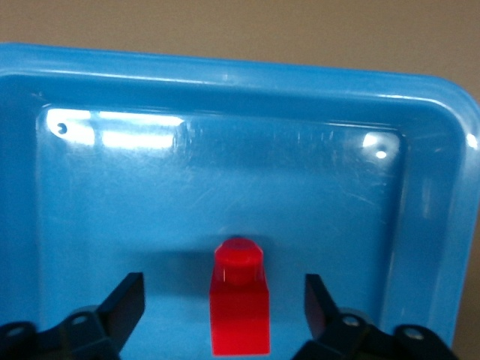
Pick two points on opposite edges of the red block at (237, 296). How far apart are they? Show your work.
Physical size ≈ 3.0 cm
Opposite edges: (209, 297), (269, 296)
Apparent size = √((269 − 209)² + (297 − 296)²) = 60 px
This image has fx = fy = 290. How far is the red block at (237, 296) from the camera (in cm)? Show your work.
Distance = focal length × physical size / apparent size = 290 × 3.0 / 60 = 14.5 cm
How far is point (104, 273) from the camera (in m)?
0.176
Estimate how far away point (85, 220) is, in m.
0.171
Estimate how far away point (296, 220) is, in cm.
17.5
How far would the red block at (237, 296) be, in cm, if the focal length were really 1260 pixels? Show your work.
Distance = focal length × physical size / apparent size = 1260 × 3.0 / 60 = 63.0 cm
